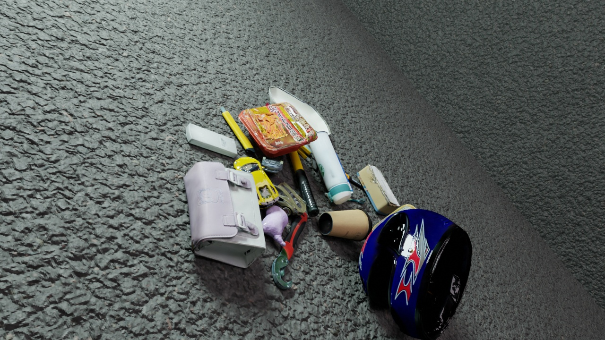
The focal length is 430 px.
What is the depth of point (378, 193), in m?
1.431
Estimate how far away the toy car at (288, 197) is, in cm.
110.4
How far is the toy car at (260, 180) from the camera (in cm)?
104.4
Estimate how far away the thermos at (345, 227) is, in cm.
117.3
